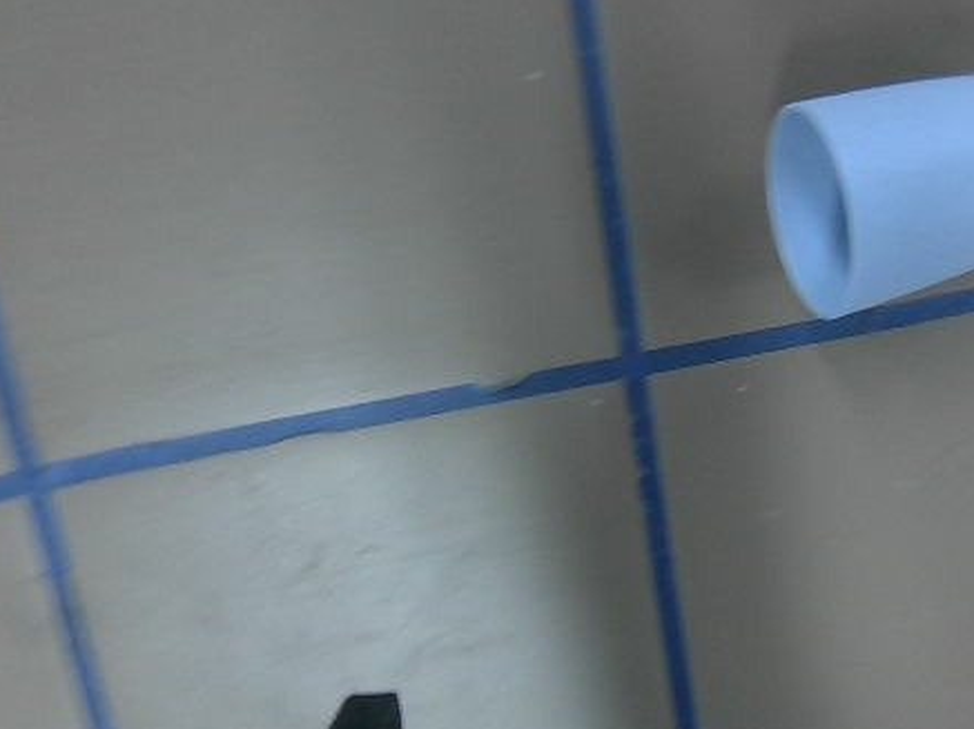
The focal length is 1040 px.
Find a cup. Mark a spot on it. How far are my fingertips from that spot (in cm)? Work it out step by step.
Where the fingertips would meet: at (715, 708), depth ≈ 15.9 cm
Cup: at (901, 186), depth ≈ 35.1 cm
Forward = object depth - fingertip depth = 35.1 - 15.9 = 19.2 cm
Right of the fingertips ≈ 7.6 cm
Down from the fingertips ≈ -12.9 cm
Distance = √(forward² + right² + down²) = √(19.2² + 7.6² + (-12.9)²) = 24.3 cm
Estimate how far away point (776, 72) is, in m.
0.406
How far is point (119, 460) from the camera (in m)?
0.408
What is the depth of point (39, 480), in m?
0.406
